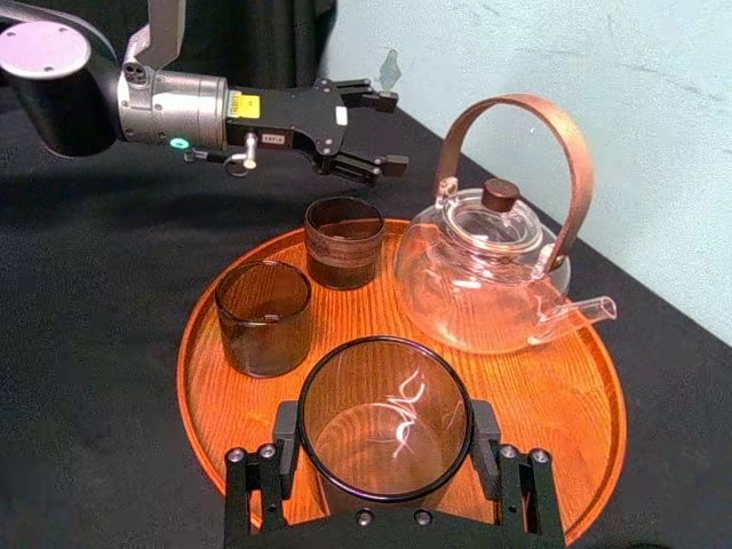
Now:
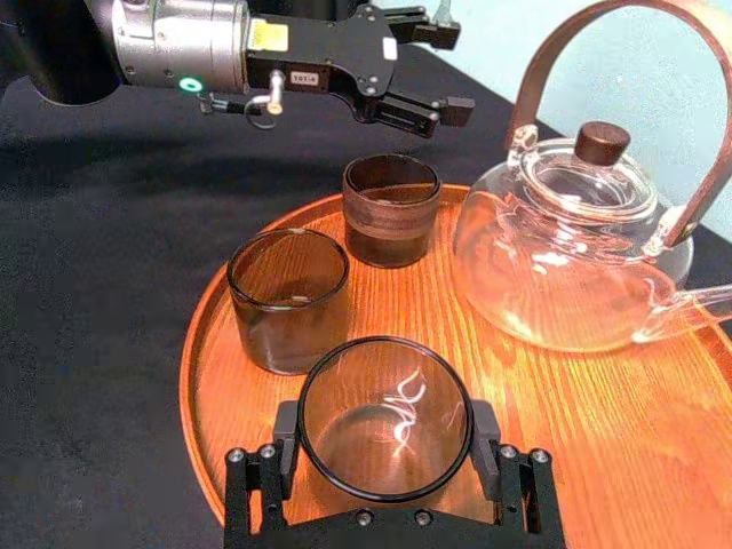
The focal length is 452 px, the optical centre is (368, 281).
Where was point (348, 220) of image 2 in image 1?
[309, 251]
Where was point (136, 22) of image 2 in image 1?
[138, 97]
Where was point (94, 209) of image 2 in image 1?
[86, 241]
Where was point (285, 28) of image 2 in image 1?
[257, 99]
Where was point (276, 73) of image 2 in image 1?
[250, 136]
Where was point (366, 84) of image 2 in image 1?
[323, 145]
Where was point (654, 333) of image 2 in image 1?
[545, 337]
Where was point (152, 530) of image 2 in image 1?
[161, 497]
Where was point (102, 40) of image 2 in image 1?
[107, 109]
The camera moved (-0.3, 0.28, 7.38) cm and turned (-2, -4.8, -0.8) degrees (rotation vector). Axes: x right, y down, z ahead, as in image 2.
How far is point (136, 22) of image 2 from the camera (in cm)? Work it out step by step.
Match in image 1: (138, 97)
Lens distortion: small
Corrected for the turn = (138, 97) rotated by (2, 4.8, 0.8) degrees = (183, 83)
Shift in y = 83 - 22 = 61 px
Pixels from centre = 83 - 281 = -198 px
Depth = (focal length * move down - pixels from centre * move ahead) / shift = (452 * 0.28 - (-198) * 7.38) / 61 = (126.56 - (-1461.24)) / 61 = 1587.8 / 61 = 26.0 cm
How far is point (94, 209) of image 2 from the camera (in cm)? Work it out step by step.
Match in image 1: (86, 241)
Lens distortion: small
Corrected for the turn = (86, 241) rotated by (2, 4.8, 0.8) degrees = (136, 224)
Shift in x = 136 - 94 = 42 px
Pixels from centre = 136 - 368 = -232 px
Depth = (focal length * move right - pixels from centre * move ahead) / shift = (452 * (-0.3) - (-232) * 7.38) / 42 = (-135.6 - (-1712.16)) / 42 = 1576.56 / 42 = 37.5 cm
